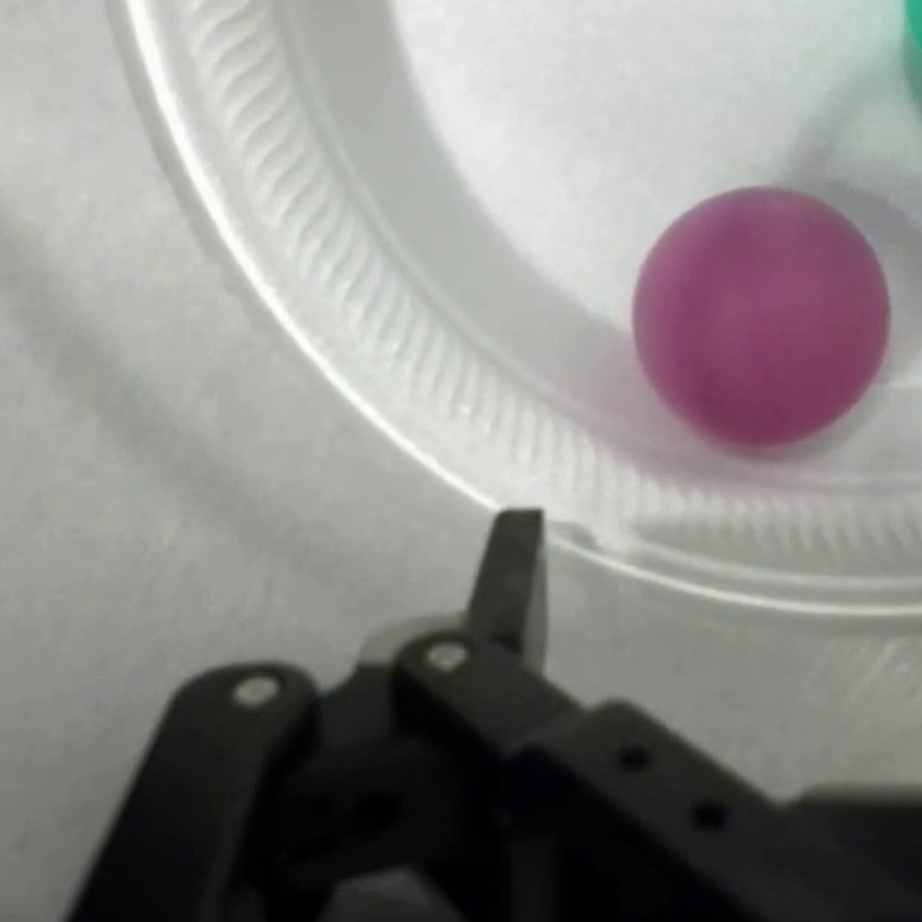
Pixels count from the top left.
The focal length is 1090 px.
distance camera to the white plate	7.2 inches
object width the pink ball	1.6 inches
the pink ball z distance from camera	6.4 inches
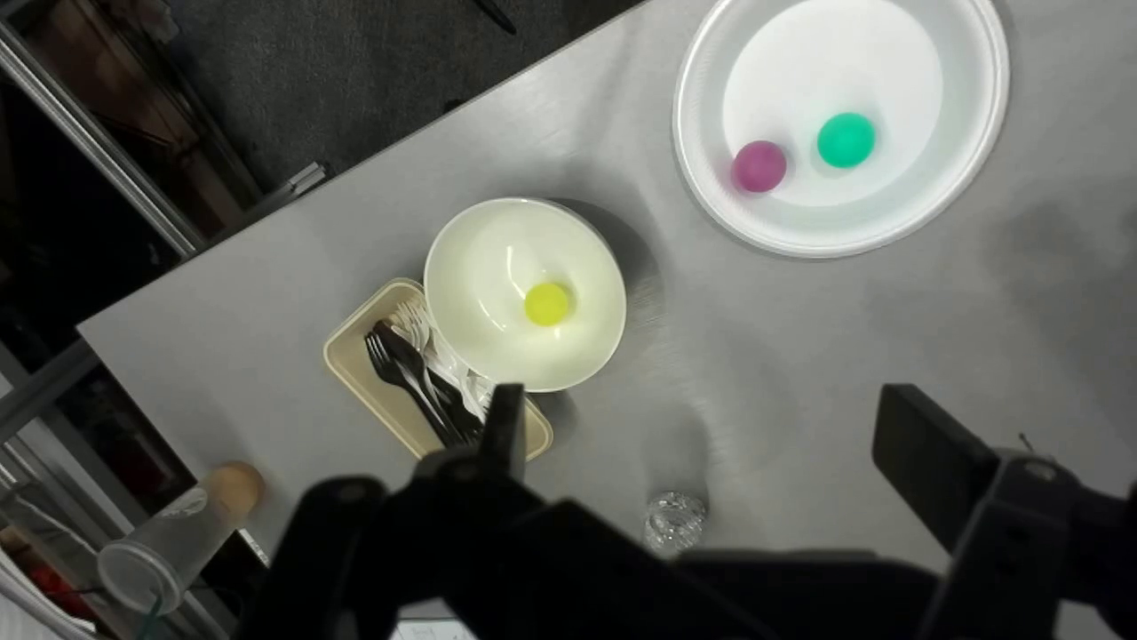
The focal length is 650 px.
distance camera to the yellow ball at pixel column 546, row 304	23.0 inches
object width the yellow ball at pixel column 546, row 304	1.7 inches
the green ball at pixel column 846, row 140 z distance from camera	18.6 inches
